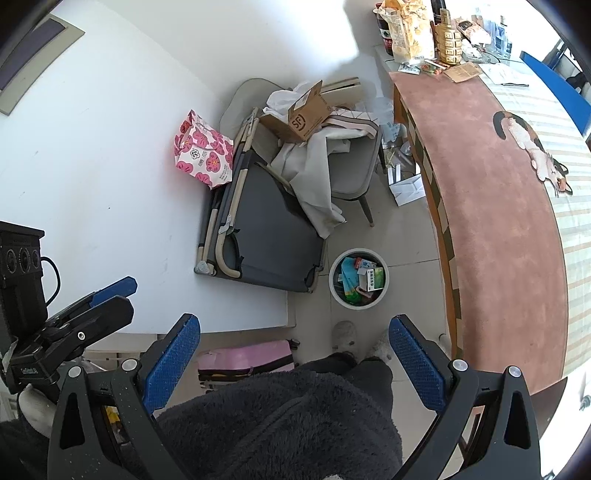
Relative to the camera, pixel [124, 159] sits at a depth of 0.45 meters.
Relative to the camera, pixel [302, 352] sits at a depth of 1.16 meters.
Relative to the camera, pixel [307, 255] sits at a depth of 1.11 meters.
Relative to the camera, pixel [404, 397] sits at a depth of 0.87 meters.
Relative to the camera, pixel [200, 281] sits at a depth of 0.68 meters.
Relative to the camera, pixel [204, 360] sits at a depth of 0.84 meters.
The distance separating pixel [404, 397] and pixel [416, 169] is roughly 1.19 meters.
